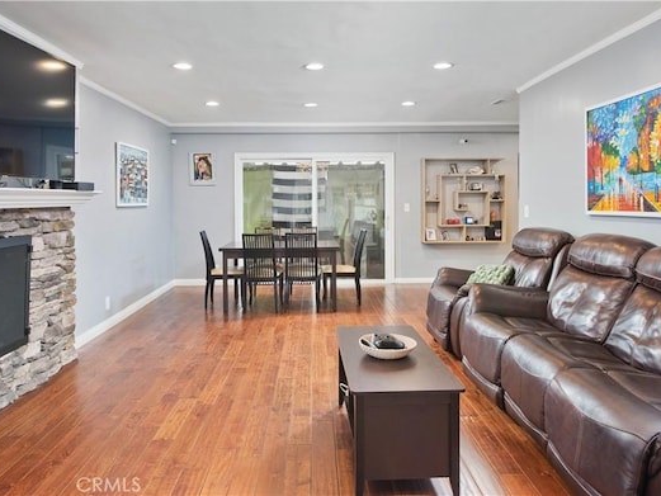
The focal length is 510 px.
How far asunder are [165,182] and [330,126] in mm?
2529

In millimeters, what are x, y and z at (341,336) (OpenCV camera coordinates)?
(69, 525, 3037)

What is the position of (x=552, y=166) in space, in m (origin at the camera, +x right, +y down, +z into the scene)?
(2.01, -0.73, 4.58)

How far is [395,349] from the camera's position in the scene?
98.5 inches

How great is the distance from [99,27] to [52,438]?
2541 mm

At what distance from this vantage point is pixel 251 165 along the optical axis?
26.2ft

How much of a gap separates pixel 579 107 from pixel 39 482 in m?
4.34

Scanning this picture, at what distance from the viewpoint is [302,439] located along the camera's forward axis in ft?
8.98

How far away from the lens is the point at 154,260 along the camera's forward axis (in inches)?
273

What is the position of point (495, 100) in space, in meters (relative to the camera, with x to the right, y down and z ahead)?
(1.90, -1.69, 5.84)

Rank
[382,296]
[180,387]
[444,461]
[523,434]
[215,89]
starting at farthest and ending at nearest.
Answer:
[382,296] > [215,89] > [180,387] > [523,434] > [444,461]

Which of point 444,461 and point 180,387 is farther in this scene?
point 180,387

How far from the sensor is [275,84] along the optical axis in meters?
5.05

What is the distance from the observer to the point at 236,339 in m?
4.78

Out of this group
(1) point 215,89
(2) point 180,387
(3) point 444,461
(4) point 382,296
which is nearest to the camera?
(3) point 444,461

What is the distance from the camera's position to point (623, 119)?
3.50 meters

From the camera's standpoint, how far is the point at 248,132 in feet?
25.5

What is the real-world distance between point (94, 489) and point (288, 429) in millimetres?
985

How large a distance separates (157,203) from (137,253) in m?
1.11

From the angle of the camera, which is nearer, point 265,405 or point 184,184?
point 265,405

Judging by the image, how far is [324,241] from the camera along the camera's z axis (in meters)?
6.84

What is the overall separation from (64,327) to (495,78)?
4282 millimetres

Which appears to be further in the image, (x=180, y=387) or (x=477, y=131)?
(x=477, y=131)
